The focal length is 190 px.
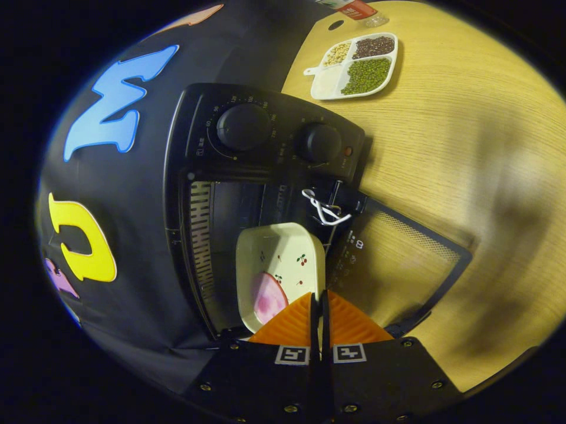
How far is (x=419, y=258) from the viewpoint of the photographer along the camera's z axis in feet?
0.410

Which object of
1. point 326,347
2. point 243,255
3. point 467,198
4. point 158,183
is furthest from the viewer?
point 158,183

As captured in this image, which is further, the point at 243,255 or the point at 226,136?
the point at 243,255

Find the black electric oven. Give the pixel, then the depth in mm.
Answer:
(245,176), 143 mm

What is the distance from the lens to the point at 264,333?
8.5cm

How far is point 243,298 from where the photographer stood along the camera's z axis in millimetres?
217

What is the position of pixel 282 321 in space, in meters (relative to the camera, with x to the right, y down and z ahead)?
(-0.004, 0.075, 0.097)

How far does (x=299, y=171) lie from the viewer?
0.163m

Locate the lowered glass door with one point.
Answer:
(404, 270)

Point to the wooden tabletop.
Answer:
(469, 118)

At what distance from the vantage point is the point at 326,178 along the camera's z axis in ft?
0.591

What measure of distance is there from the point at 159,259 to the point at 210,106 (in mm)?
498

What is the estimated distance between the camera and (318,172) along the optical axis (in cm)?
17.2

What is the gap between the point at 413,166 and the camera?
139 mm

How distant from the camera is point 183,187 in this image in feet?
0.390

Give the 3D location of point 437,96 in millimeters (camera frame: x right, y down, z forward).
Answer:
(137, -129, 99)

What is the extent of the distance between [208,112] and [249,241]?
16.8 cm

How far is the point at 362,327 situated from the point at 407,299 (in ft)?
0.305

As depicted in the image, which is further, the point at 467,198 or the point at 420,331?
the point at 420,331

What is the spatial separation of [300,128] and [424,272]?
0.174 metres
